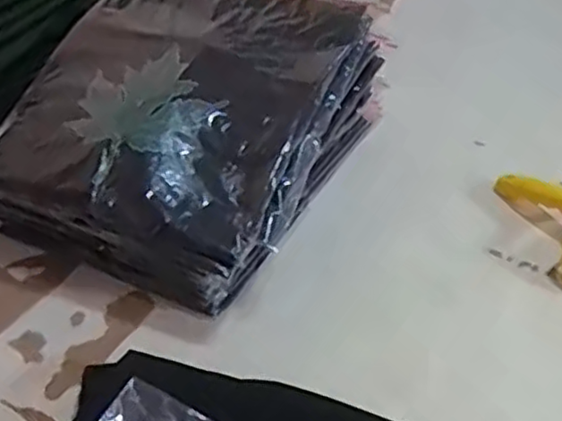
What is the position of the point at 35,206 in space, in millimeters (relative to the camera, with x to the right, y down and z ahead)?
(-235, -4, 657)

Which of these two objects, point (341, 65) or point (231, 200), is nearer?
point (231, 200)

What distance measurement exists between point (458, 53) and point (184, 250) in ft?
2.342

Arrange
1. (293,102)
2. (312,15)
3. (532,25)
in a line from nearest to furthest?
(293,102)
(312,15)
(532,25)

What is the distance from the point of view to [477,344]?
566mm

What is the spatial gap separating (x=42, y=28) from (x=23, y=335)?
0.362m

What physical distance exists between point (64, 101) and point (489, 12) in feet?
2.516

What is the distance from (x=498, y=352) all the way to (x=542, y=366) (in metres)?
0.037

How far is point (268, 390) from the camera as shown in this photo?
0.551 meters

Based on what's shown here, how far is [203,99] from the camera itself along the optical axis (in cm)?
64.6

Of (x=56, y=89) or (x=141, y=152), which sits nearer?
(x=141, y=152)

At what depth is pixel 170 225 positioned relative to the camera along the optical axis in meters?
0.575

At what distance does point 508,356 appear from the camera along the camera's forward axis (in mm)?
560

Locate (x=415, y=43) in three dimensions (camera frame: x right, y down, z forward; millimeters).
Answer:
(220, -272, 1109)

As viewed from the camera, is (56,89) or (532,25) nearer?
(56,89)

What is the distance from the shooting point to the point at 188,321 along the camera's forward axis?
629 mm

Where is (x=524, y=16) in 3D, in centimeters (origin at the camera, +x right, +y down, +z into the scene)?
(40.3, -32.1, 112.2)

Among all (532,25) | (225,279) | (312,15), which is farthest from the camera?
(532,25)

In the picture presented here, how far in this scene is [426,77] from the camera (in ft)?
3.564

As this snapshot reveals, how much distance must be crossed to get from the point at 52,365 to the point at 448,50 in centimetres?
80.1

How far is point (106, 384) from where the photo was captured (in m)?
0.529

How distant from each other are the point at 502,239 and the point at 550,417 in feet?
0.696

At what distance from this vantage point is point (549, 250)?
680mm
